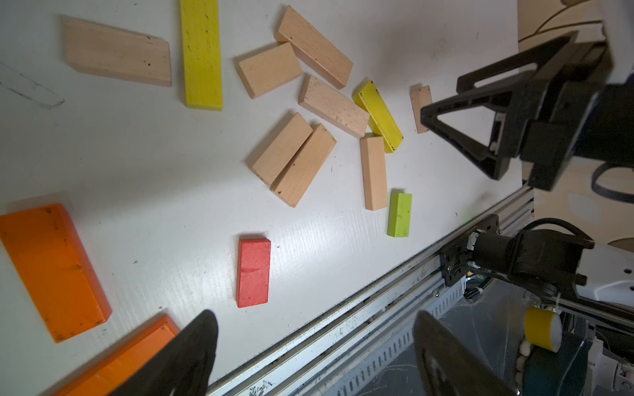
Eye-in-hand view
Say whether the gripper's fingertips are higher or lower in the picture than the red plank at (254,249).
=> lower
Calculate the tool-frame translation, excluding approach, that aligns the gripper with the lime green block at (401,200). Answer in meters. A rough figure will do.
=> right: 0.12 meters, down: 0.06 meters
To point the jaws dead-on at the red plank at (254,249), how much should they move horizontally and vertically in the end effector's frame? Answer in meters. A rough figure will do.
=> left: 0.06 meters, down: 0.05 meters
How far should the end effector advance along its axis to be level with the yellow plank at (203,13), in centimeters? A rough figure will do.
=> 16 centimeters
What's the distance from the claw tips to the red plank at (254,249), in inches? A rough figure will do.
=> 5 inches
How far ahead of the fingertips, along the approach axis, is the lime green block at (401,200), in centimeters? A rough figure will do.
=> 21 centimeters
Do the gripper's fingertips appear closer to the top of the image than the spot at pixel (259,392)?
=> yes
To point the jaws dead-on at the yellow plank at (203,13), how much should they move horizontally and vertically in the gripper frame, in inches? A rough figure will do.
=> left: 4 inches, up: 5 inches
